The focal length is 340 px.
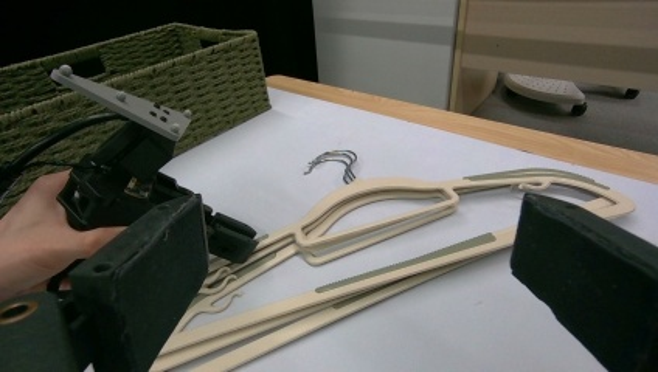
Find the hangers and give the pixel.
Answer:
(387, 202)

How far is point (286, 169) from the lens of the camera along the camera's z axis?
409 mm

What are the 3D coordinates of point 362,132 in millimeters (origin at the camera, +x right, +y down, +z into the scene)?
(47, -74, 460)

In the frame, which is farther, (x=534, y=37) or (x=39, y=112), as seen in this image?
(x=534, y=37)

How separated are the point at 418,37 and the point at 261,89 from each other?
112.8 cm

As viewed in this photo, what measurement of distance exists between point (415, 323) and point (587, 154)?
322 millimetres

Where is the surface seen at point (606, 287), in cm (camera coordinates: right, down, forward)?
(5.7, 2.1, 6.9)

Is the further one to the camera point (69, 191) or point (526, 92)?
point (526, 92)

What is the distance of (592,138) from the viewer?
4.598ft

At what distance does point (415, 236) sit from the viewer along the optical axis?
0.989 feet

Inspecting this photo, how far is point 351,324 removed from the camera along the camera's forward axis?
0.790 feet

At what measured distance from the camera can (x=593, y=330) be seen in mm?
72

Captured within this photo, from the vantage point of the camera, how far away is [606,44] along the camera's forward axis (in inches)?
42.44

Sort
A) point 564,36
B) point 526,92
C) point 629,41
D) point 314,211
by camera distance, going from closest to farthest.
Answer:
point 314,211, point 629,41, point 564,36, point 526,92

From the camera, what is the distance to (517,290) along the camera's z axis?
0.809 ft

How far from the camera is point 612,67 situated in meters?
1.10

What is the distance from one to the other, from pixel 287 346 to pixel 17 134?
1.136 feet

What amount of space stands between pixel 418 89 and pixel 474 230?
1.38 m
